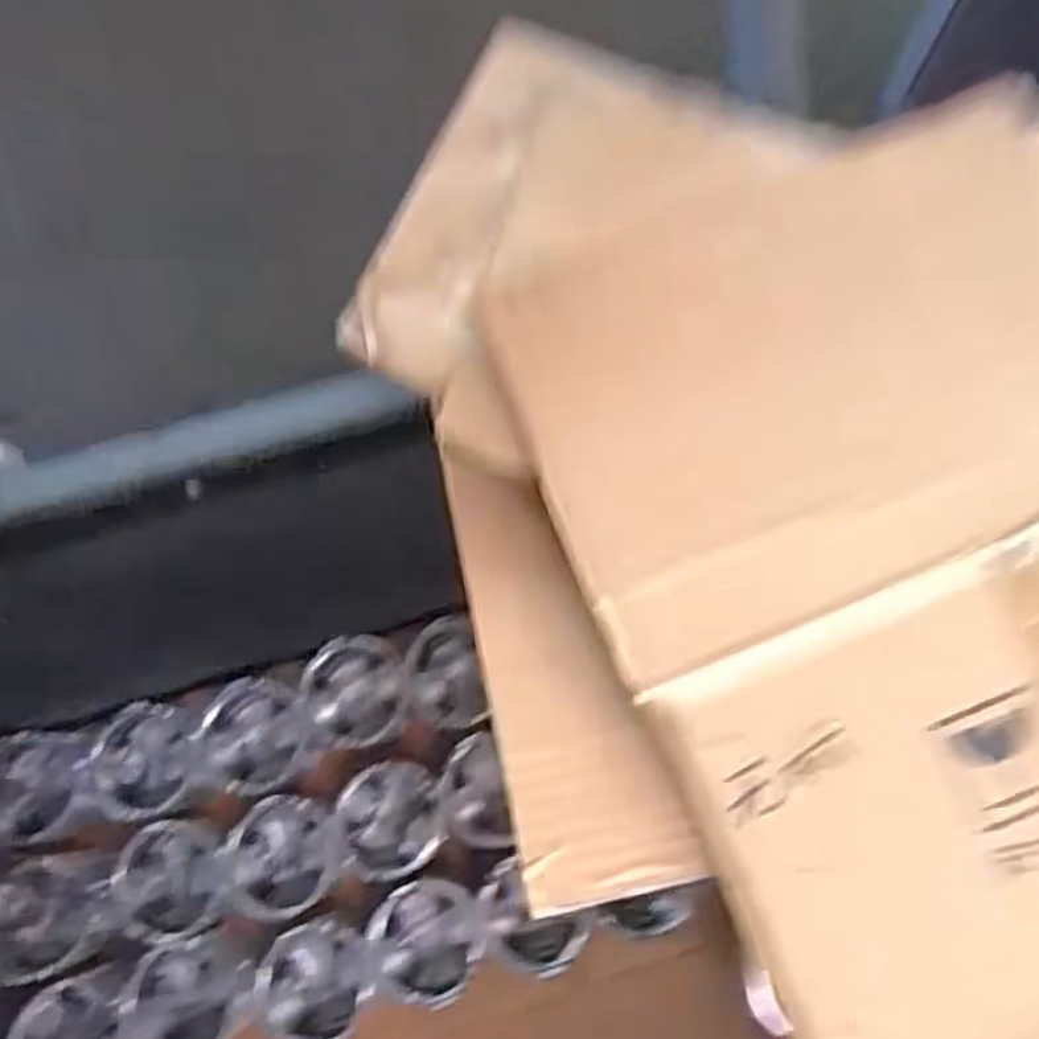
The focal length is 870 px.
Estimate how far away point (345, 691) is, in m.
0.75
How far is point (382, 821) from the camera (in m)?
0.73
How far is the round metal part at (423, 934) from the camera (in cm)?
72.7
